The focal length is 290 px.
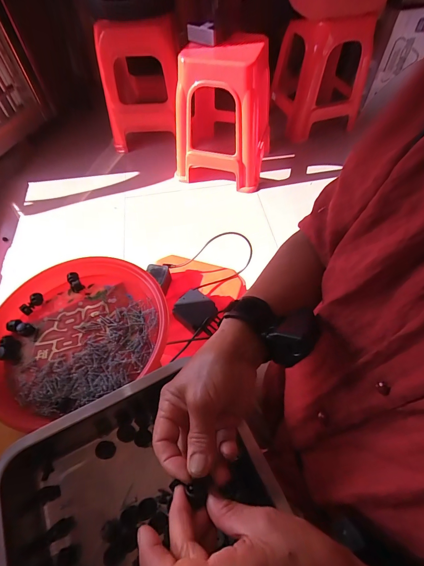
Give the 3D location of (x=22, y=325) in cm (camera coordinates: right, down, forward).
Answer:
(-26.0, 5.8, 39.6)

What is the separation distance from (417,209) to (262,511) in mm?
239

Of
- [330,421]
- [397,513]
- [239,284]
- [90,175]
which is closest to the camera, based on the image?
[397,513]

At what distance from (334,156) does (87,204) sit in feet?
4.573

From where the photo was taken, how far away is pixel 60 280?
17.24 inches

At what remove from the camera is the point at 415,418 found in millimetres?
209

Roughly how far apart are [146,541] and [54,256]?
4.530ft

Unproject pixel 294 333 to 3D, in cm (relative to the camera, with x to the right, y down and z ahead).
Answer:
(6.9, 4.3, 24.3)

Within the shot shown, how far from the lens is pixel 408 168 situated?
206 millimetres

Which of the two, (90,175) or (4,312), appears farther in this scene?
(90,175)

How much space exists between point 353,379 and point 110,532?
0.268m

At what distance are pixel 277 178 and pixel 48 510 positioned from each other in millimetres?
1443

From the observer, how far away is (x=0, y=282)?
1.098m

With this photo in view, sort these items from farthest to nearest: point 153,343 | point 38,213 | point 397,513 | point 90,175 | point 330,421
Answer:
point 90,175 → point 38,213 → point 153,343 → point 330,421 → point 397,513

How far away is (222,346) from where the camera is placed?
25.4 cm

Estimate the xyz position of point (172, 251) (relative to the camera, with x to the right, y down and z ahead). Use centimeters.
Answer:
(-19.8, -15.6, 144.9)

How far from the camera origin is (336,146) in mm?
1680

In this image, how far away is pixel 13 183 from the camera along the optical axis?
1472 mm

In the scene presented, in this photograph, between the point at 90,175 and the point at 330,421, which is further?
the point at 90,175

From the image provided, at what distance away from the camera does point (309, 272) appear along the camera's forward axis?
0.326m

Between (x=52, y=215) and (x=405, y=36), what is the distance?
202.9 cm

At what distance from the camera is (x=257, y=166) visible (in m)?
1.381
